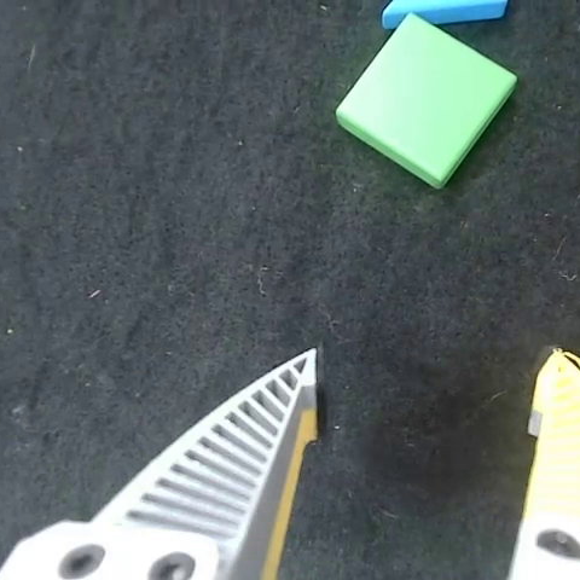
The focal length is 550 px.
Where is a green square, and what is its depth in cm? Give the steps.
Location: (427, 98)
Endpoints: (384, 155), (465, 44)
Span in the image = √((465 − 384)² + (155 − 44)²) = 137 px
Real span ≈ 3.6 cm
Depth = focal length × real span / span in the image = 550 × 3.6 / 137 = 14.5 cm
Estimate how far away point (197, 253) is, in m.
0.157
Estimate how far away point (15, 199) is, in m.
0.167
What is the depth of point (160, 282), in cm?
15.7
